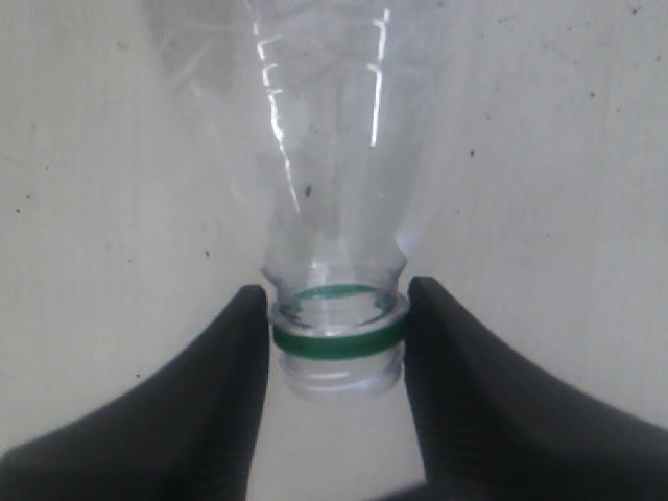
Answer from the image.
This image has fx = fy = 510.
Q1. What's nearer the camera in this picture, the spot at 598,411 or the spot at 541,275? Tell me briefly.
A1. It looks like the spot at 598,411 is nearer.

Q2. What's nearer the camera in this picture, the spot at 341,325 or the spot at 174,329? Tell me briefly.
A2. It looks like the spot at 341,325 is nearer.

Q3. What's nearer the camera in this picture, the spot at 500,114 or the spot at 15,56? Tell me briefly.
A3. It looks like the spot at 500,114 is nearer.

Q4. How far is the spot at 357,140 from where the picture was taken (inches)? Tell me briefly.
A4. The depth is 4.9 inches.

